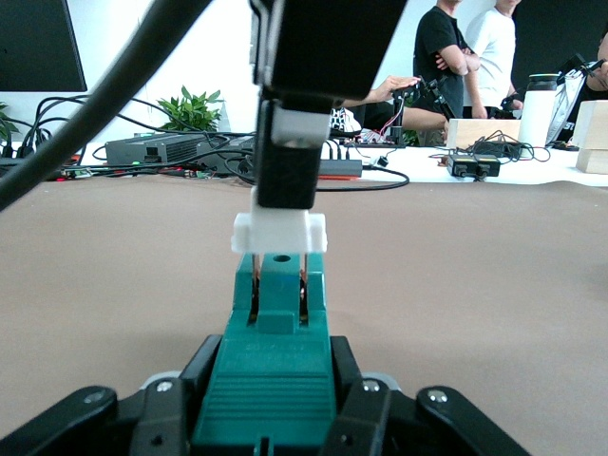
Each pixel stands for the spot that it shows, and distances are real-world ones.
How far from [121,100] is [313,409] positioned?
0.100m

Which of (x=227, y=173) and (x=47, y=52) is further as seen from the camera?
(x=47, y=52)

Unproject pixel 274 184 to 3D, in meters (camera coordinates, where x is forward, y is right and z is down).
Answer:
(0.124, -0.011, -0.016)

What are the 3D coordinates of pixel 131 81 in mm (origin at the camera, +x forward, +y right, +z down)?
(77, -37, -32)

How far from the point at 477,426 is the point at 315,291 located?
8.3 cm

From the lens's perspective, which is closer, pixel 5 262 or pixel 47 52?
pixel 5 262

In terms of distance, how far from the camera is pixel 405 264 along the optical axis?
0.965ft

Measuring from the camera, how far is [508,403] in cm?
15.6

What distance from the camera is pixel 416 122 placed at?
2.181m

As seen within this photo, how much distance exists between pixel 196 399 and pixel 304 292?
0.064 metres

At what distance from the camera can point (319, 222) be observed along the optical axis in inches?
5.53

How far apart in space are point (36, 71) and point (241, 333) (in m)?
0.836

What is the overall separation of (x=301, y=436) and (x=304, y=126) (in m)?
0.091

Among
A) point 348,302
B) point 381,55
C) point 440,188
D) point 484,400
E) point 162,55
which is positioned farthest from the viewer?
point 440,188

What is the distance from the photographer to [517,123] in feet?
3.592

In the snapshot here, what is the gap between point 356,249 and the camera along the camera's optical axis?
325 millimetres

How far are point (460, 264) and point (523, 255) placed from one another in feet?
0.221

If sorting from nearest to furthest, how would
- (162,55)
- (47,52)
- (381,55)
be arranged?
(162,55)
(381,55)
(47,52)

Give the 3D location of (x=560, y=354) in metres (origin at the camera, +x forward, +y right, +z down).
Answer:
(0.188, 0.130, 0.063)

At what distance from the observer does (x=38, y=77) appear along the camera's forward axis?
0.717 meters

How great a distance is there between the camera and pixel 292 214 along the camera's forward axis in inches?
5.24

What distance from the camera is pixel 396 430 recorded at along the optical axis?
10.6cm

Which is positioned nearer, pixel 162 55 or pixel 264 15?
pixel 162 55
